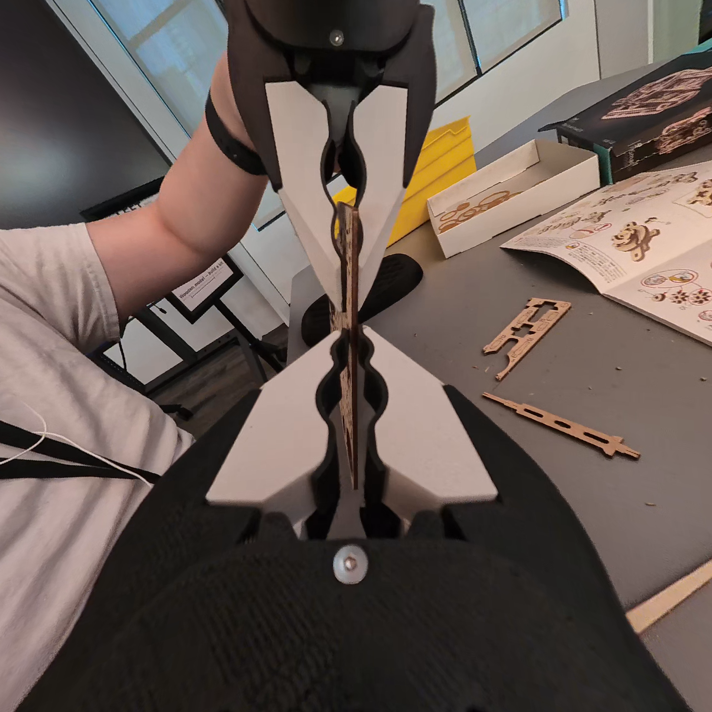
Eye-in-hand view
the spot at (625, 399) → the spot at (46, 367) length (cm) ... 44.9
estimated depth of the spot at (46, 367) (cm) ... 28.0
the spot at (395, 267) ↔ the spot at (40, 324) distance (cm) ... 39.7
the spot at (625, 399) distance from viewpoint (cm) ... 15.7
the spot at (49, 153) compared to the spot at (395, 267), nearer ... spot at (395, 267)
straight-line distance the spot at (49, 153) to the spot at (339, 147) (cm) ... 157.5
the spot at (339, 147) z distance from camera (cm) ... 16.9
